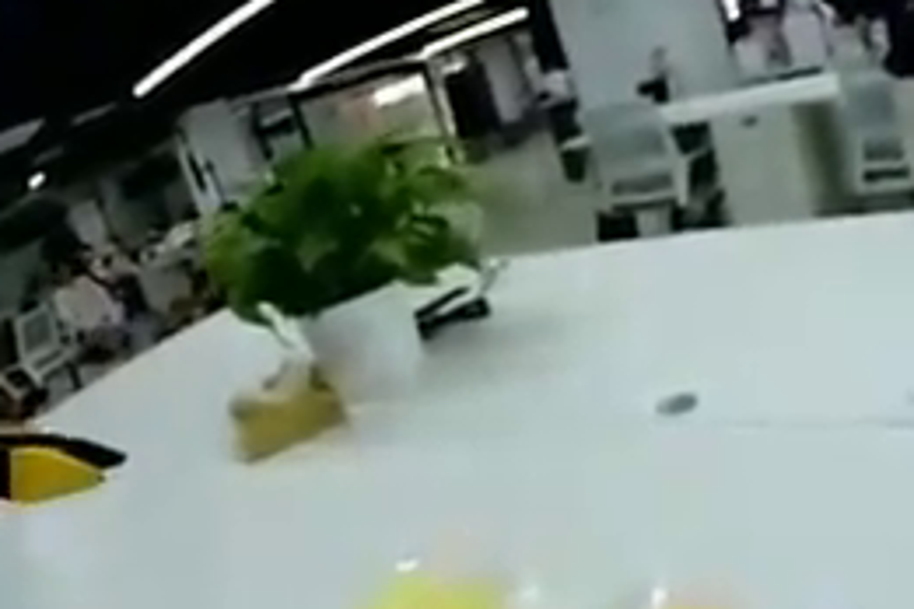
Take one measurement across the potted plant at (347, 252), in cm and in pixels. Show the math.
Actual size ≈ 29.5 cm
Edges: (294, 323), (432, 141)
Apparent size = √((432 − 294)² + (323 − 141)²) = 228 px
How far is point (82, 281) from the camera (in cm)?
499.4
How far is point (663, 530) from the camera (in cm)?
49.8
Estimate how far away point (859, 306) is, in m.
0.736
